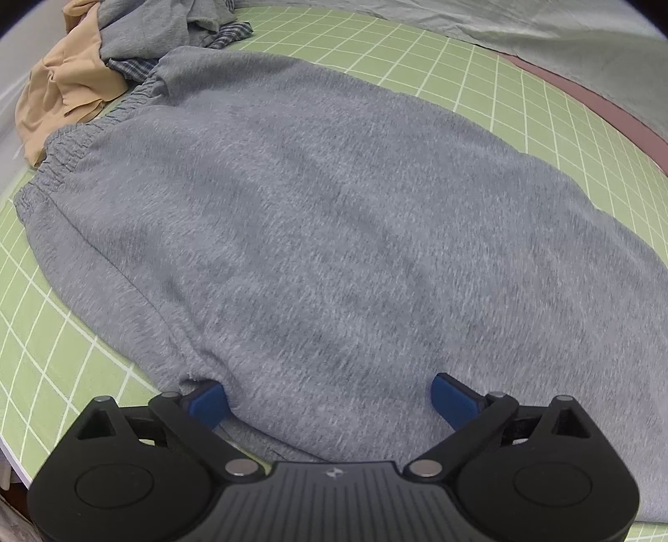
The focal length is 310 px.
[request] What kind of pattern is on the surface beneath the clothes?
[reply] White grid lines on green
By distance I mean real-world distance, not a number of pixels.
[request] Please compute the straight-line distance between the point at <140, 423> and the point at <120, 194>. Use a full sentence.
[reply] A string stretched from the point at <140, 423> to the point at <120, 194> would measure 17.3 cm.
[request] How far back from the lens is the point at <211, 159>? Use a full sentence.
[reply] From where the picture was taken, the point at <211, 159> is about 17.0 cm away.
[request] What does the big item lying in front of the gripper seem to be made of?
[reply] Soft knitted fabric
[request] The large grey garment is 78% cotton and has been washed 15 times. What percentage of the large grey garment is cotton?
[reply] The large grey garment is 78% cotton.
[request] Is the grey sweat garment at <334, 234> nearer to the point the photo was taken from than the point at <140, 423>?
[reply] No
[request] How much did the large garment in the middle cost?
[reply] The photo can't tell.
